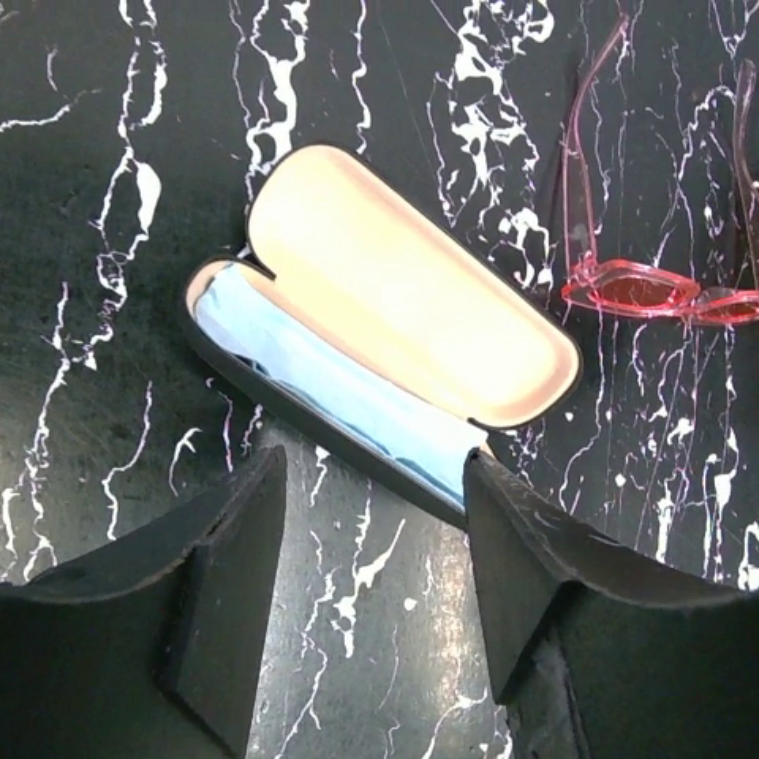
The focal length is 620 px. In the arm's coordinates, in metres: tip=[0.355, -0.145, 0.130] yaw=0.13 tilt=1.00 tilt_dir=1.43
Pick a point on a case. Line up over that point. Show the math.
Case: pixel (353, 261)
Spot straight below the gripper: (263, 451)
Offset right in the picture ≈ 0.032 m
Offset up in the picture ≈ 0.080 m
Picture right, in the arm's axes = (cos(yaw), sin(yaw)) = (cos(0.13), sin(0.13)) = (0.992, 0.130)
Picture up, in the arm's axes = (-sin(yaw), cos(yaw)) = (-0.130, 0.992)
Move = offset right * picture right + offset up * picture up = 0.032 * (0.992, 0.130) + 0.080 * (-0.130, 0.992) = (0.021, 0.084) m
Target = tip + move = (0.355, -0.145) + (0.021, 0.084) = (0.376, -0.061) m
Distance to move = sqrt(0.021^2 + 0.084^2) = 0.087 m
Lined up already (within 0.02 m)? 0.087 >= 0.02, so no
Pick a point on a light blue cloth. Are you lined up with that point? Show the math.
Light blue cloth: pixel (413, 434)
Spot straight below the gripper: (263, 451)
Offset right in the picture ≈ 0.052 m
Offset up in the picture ≈ 0.008 m
Picture right, in the arm's axes = (cos(yaw), sin(yaw)) = (cos(0.13), sin(0.13)) = (0.992, 0.130)
Picture up, in the arm's axes = (-sin(yaw), cos(yaw)) = (-0.130, 0.992)
Move = offset right * picture right + offset up * picture up = 0.052 * (0.992, 0.130) + 0.008 * (-0.130, 0.992) = (0.051, 0.015) m
Target = tip + move = (0.355, -0.145) + (0.051, 0.015) = (0.406, -0.130) m
Distance to move = sqrt(0.051^2 + 0.015^2) = 0.053 m
Lined up (within 0.02 m)? 0.053 >= 0.02, so no
